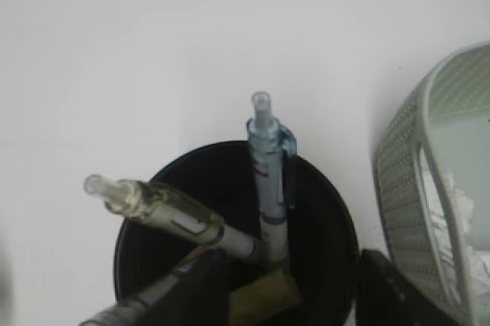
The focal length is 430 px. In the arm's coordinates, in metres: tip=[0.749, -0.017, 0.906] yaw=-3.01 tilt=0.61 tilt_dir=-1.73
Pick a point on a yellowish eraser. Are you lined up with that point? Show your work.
Yellowish eraser: at (261, 296)
Where the gripper would land if lowered vertically: (257, 279)
Gap right in the picture: about 0.001 m
Gap up in the picture: about -0.007 m
Picture right, in the arm's axes = (cos(yaw), sin(yaw)) = (cos(-3.01), sin(-3.01)) = (-0.991, -0.131)
Picture up, in the arm's axes = (-sin(yaw), cos(yaw)) = (0.131, -0.991)
Move = gap right * picture right + gap up * picture up = 0.001 * (-0.991, -0.131) + (-0.007) * (0.131, -0.991) = (-0.002, 0.007) m
Target = tip + move = (0.749, -0.017) + (-0.002, 0.007) = (0.747, -0.010) m
Length of the move = sqrt((-0.002)^2 + 0.007^2) = 0.007 m
Lined up (within 0.02 m)? 0.007 < 0.02, so yes
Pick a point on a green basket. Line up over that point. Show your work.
Green basket: at (407, 190)
Where the gripper would land if lowered vertically: (257, 279)
Gap right in the picture: about 0.070 m
Gap up in the picture: about 0.041 m
Picture right, in the arm's axes = (cos(yaw), sin(yaw)) = (cos(-3.01), sin(-3.01)) = (-0.991, -0.131)
Picture up, in the arm's axes = (-sin(yaw), cos(yaw)) = (0.131, -0.991)
Move = gap right * picture right + gap up * picture up = 0.070 * (-0.991, -0.131) + 0.041 * (0.131, -0.991) = (-0.064, -0.050) m
Target = tip + move = (0.749, -0.017) + (-0.064, -0.050) = (0.685, -0.067) m
Length of the move = sqrt((-0.064)^2 + (-0.050)^2) = 0.081 m
Lined up already (within 0.02 m)? 0.081 >= 0.02, so no
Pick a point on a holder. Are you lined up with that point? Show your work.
Holder: at (347, 224)
Where the gripper would land if lowered vertically: (257, 279)
Gap right in the picture: about 0.027 m
Gap up in the picture: about 0.021 m
Picture right, in the arm's axes = (cos(yaw), sin(yaw)) = (cos(-3.01), sin(-3.01)) = (-0.991, -0.131)
Picture up, in the arm's axes = (-sin(yaw), cos(yaw)) = (0.131, -0.991)
Move = gap right * picture right + gap up * picture up = 0.027 * (-0.991, -0.131) + 0.021 * (0.131, -0.991) = (-0.024, -0.024) m
Target = tip + move = (0.749, -0.017) + (-0.024, -0.024) = (0.725, -0.041) m
Length of the move = sqrt((-0.024)^2 + (-0.024)^2) = 0.034 m
Lined up (within 0.02 m)? 0.034 >= 0.02, so no
